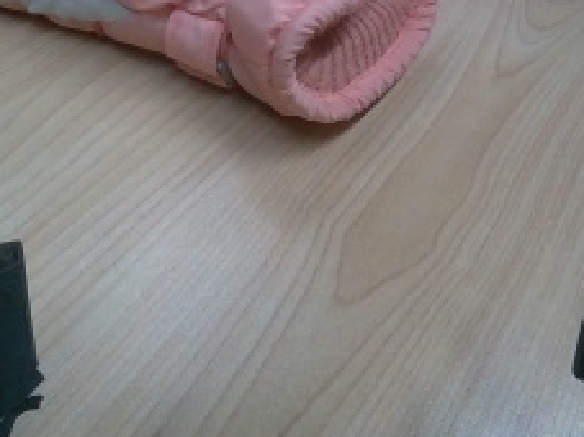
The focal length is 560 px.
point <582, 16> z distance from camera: 0.263 meters
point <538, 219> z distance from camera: 0.170 meters
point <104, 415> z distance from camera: 0.115 meters
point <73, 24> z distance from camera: 0.211 meters
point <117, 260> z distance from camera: 0.144 meters
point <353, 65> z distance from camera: 0.194 meters
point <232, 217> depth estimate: 0.158 meters
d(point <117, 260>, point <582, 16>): 0.235 meters
